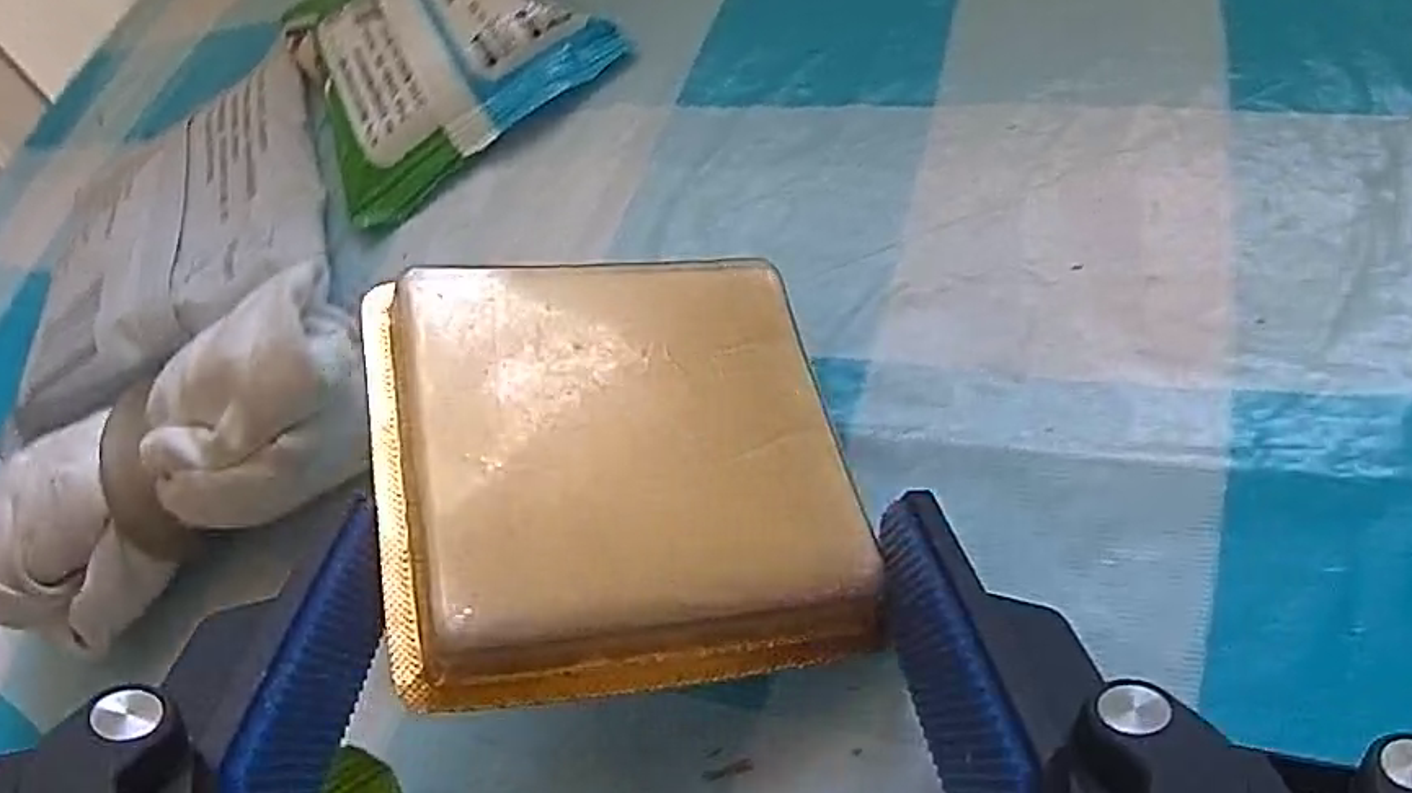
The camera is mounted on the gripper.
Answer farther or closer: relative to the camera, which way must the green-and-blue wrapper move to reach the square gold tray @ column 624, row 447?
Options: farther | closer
closer

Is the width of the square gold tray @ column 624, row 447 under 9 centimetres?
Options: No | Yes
Yes

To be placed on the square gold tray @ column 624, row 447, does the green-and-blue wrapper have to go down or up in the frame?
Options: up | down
down

